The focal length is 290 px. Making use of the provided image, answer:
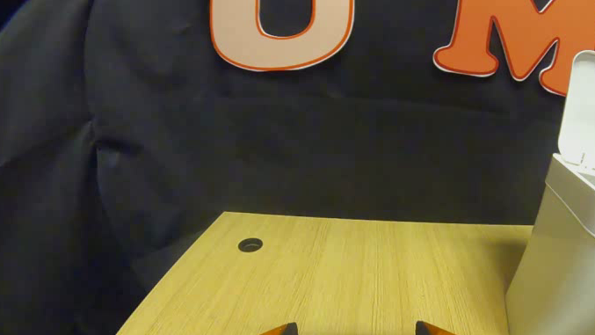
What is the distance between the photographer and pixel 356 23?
409mm

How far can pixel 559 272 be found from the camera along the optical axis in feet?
0.615

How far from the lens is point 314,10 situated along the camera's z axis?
1.337 feet

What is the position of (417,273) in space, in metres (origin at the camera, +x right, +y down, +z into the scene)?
(0.221, 0.224, 0.459)

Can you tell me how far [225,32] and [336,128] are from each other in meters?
0.300

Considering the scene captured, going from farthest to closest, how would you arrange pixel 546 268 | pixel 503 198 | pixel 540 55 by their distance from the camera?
pixel 503 198
pixel 540 55
pixel 546 268

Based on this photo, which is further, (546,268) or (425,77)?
(425,77)

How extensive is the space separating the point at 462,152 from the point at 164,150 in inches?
24.48

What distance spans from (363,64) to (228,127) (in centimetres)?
29.4

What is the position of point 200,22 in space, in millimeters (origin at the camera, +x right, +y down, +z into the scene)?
(-200, -320, 455)

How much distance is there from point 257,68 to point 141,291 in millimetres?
647

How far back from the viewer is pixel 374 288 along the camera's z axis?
436 millimetres

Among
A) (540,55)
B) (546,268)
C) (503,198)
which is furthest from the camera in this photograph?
(503,198)

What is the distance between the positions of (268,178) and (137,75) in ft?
1.297

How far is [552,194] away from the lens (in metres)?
0.243

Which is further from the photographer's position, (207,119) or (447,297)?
(207,119)

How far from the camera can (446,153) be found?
493 millimetres

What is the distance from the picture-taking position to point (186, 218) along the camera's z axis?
0.656 meters

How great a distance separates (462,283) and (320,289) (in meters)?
0.270

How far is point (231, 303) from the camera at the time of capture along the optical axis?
43.0 cm

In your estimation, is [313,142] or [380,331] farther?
[313,142]

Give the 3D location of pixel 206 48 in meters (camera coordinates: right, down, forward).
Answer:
(-0.183, -0.261, 0.481)

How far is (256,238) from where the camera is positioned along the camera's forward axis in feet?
2.021
